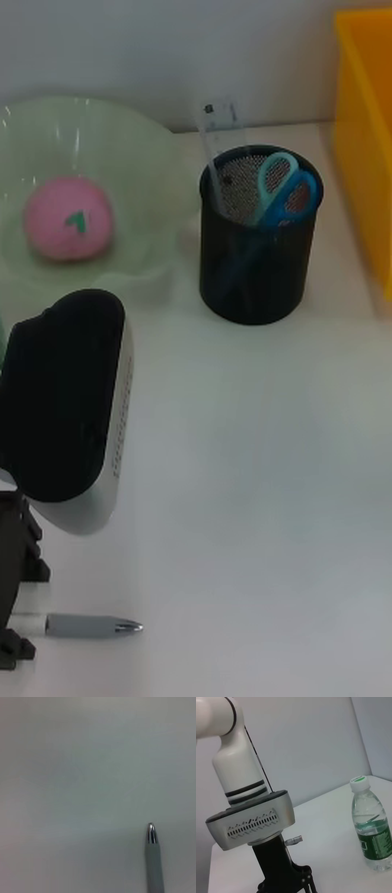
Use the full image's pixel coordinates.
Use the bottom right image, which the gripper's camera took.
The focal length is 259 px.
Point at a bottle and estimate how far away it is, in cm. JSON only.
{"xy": [372, 834], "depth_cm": 45.6}
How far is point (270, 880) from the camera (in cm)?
37.7
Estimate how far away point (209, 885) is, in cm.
63.0
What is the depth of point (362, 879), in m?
0.48
